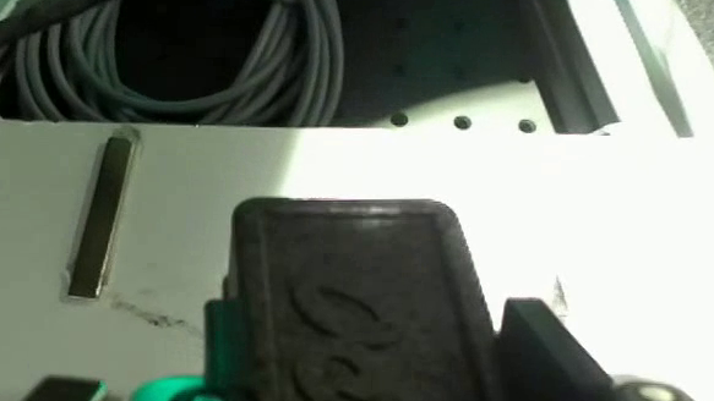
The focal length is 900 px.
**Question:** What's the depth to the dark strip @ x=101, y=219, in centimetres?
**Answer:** approx. 28.5 cm

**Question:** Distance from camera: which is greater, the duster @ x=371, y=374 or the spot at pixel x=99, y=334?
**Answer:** the spot at pixel x=99, y=334

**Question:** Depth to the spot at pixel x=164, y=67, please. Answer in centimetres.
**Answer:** approx. 37.0 cm

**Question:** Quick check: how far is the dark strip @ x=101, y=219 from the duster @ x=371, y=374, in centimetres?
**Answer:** approx. 15.4 cm

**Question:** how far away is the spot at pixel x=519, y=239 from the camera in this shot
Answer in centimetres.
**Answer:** approx. 29.4 cm

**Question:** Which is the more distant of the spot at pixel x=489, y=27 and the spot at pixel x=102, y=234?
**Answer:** the spot at pixel x=489, y=27

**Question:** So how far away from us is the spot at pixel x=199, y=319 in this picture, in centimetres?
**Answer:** approx. 27.2 cm

